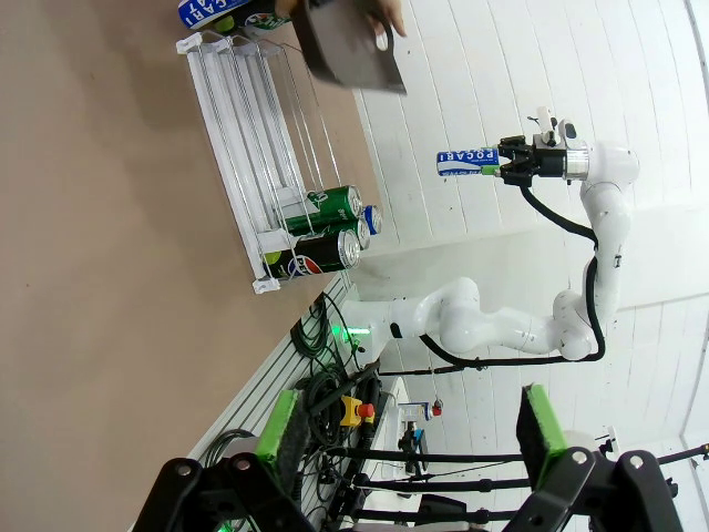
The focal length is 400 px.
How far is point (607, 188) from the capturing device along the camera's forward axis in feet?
2.259

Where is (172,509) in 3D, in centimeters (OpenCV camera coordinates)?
(-4.3, 5.7, 7.7)

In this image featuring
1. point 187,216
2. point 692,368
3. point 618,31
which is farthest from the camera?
point 692,368

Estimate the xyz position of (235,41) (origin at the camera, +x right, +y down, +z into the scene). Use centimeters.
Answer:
(-19.3, -37.5, 56.7)

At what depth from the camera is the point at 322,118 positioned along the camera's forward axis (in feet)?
2.843

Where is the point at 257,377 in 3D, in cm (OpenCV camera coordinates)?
(-19.4, 21.9, 78.3)

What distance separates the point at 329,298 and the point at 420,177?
1.155 m

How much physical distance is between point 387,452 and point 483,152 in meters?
0.683

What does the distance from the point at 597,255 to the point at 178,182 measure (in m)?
0.795

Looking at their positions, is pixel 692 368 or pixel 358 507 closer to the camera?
pixel 358 507

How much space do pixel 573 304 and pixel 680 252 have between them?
1452 millimetres

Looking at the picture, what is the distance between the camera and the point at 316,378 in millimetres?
932

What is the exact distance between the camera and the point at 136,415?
1.147 ft

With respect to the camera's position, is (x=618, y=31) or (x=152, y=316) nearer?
(x=152, y=316)

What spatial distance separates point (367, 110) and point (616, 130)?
1.279 metres

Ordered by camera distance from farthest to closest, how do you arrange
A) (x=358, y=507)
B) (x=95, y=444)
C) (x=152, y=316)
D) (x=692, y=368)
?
1. (x=692, y=368)
2. (x=358, y=507)
3. (x=152, y=316)
4. (x=95, y=444)

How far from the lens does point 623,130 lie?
1.561 m

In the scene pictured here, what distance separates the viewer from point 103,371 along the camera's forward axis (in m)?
0.324

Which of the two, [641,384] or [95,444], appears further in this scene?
[641,384]

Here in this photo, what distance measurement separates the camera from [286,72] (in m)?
0.729

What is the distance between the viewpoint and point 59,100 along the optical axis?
0.952ft

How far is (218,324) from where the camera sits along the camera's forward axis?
0.490 m

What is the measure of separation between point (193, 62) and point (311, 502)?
0.942m
